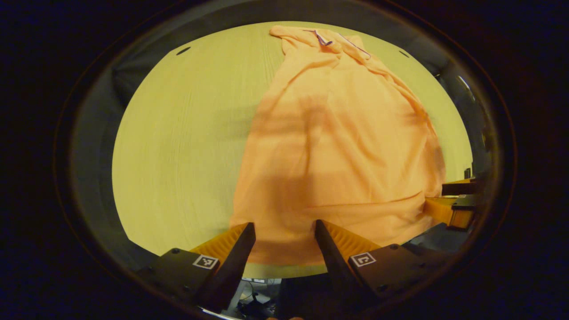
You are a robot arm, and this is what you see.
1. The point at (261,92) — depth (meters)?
roughly 0.169 m
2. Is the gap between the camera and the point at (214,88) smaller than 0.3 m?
yes
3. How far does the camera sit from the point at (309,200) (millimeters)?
roughly 141 mm
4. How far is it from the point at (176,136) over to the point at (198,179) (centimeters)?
roughly 8.6 cm
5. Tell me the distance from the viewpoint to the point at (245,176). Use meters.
roughly 0.148 m
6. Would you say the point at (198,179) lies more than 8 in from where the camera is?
no
